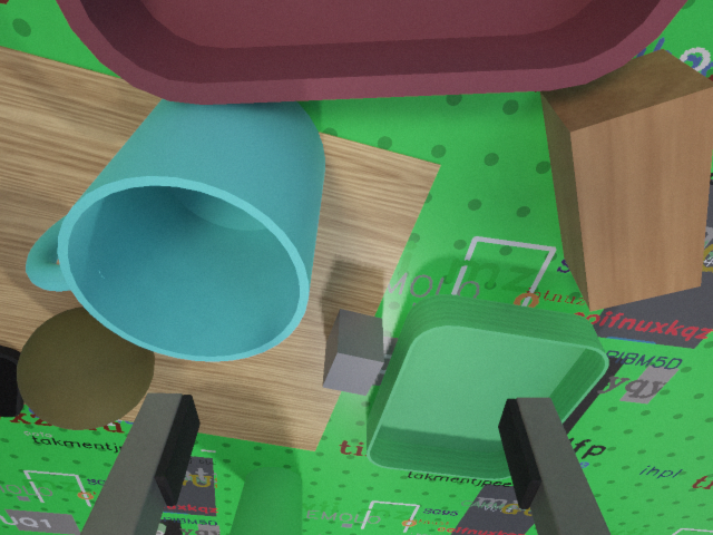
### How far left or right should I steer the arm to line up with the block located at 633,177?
0.11m to the right

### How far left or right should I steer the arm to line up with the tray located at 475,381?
0.08m to the right

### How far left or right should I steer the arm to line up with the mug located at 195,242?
0.07m to the left

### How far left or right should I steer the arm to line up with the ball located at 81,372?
0.13m to the left

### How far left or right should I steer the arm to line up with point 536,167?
0.08m to the right

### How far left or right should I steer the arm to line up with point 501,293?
0.08m to the right

